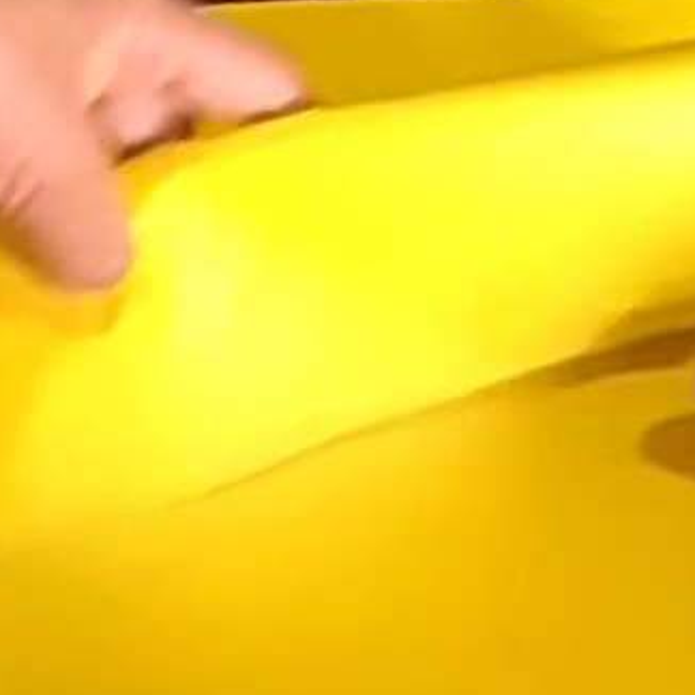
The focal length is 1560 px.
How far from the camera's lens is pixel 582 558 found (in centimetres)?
42.2

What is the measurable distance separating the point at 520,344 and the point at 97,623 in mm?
127

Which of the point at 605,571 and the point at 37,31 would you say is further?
the point at 605,571

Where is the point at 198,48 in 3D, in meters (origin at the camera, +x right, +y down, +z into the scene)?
(-0.034, -0.069, 0.355)

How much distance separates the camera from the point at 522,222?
0.385m

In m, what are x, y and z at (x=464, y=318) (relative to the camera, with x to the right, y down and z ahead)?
(0.030, -0.007, 0.394)

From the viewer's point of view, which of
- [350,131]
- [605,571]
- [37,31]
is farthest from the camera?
[605,571]

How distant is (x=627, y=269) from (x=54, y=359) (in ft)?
0.468

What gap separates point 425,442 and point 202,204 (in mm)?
92

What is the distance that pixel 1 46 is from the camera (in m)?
0.296

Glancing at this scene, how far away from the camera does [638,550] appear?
0.424 m

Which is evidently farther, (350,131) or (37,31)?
(350,131)

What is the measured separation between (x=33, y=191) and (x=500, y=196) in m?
0.121

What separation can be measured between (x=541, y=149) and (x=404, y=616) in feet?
0.420

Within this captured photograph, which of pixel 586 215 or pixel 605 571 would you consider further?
pixel 605 571

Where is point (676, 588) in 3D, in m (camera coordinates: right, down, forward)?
(0.089, 0.065, 0.424)

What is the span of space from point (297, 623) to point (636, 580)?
0.093 meters

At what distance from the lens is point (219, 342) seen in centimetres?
38.2

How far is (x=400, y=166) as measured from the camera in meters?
0.380

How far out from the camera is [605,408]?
429mm

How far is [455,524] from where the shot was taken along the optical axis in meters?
0.417

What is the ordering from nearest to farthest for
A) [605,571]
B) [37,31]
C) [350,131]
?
[37,31]
[350,131]
[605,571]

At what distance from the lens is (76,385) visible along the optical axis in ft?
1.232
